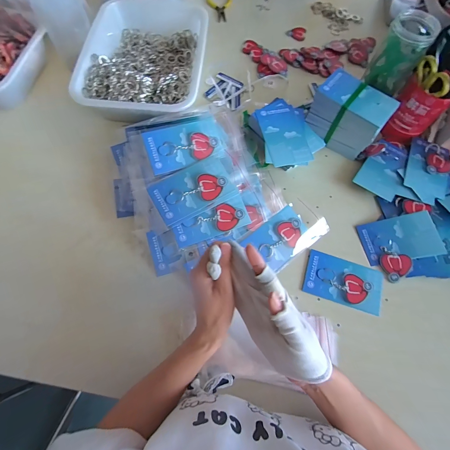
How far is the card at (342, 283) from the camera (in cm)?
47.3
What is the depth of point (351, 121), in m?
0.497
